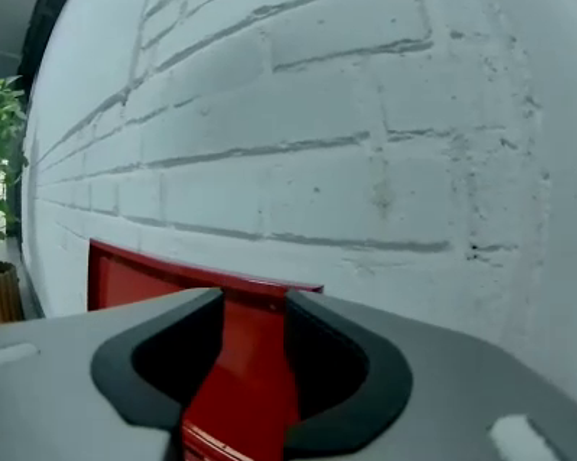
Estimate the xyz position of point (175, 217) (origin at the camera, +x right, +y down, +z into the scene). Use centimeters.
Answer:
(-11.0, -1.0, 19.6)

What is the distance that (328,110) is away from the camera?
12.7cm

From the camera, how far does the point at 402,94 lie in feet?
0.356

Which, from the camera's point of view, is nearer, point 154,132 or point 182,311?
point 182,311

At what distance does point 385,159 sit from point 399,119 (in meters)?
0.025

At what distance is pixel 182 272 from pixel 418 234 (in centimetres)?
18.7

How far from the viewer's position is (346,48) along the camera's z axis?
0.373ft

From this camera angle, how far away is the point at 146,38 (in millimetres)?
192

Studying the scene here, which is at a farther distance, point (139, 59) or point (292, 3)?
point (139, 59)

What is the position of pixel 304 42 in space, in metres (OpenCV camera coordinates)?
(0.017, -0.133, 0.123)

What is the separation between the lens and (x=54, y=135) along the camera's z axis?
43.6cm

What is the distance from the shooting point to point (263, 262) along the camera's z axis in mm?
162

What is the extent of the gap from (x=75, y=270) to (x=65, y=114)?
1.459ft

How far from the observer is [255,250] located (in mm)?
164

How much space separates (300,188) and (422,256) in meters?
0.085

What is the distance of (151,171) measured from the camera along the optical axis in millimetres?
207

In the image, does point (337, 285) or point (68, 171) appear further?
point (68, 171)

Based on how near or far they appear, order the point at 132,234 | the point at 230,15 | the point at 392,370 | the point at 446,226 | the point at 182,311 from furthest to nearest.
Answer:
the point at 132,234
the point at 230,15
the point at 446,226
the point at 182,311
the point at 392,370

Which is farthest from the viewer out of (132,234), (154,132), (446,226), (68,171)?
(68,171)

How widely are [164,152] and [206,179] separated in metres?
0.072

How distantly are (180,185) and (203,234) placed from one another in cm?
5.5

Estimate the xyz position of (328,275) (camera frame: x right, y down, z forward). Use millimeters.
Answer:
(26, 29, 144)

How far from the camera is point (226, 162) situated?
163 millimetres
